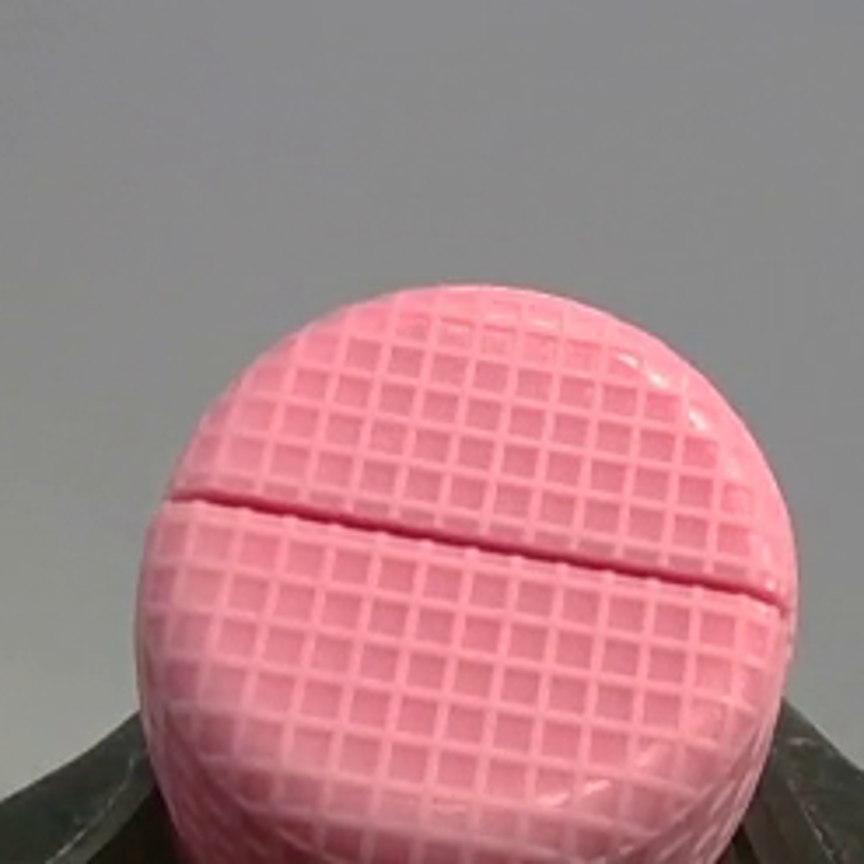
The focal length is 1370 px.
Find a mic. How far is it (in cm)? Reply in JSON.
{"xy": [470, 578], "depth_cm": 8.3}
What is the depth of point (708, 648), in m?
0.084
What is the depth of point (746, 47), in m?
0.514
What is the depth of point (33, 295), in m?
0.547
